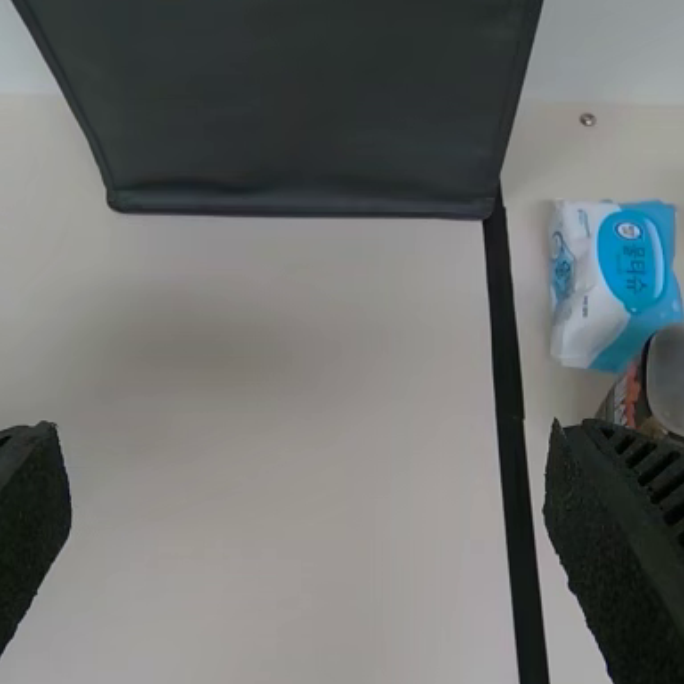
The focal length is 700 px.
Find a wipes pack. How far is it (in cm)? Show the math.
Location: (615, 291)
Opposite edges: (553, 286), (677, 286)
Apparent size = 677 - 553 = 124 px
Real size ≈ 8.3 cm
Distance from the camera = focal length · real size / apparent size = 700 · 8.3 / 124 = 46.9 cm
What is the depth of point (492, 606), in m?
0.422
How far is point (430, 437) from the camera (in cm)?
46.8
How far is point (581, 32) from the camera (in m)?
0.552
